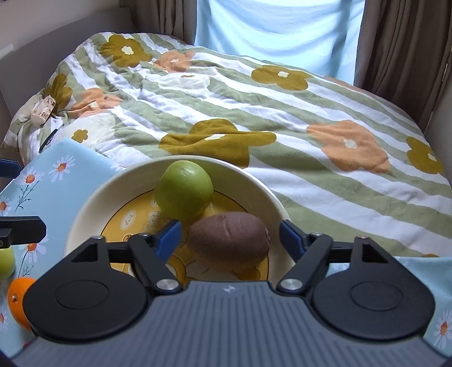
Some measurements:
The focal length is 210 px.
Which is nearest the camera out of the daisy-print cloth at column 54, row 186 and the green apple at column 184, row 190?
the green apple
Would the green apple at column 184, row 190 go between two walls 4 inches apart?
yes
